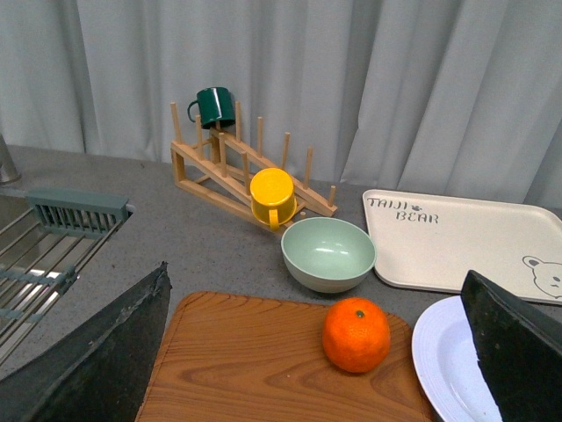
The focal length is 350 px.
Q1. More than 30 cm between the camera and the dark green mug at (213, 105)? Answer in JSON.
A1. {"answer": true}

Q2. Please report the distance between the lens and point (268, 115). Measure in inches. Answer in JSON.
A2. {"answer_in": 27.7}

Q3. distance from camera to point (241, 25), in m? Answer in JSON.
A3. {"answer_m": 0.625}

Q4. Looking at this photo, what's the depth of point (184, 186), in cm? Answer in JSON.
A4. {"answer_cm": 72.1}

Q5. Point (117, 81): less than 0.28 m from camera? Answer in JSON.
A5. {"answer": false}

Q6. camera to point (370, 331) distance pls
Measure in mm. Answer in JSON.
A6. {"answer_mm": 363}

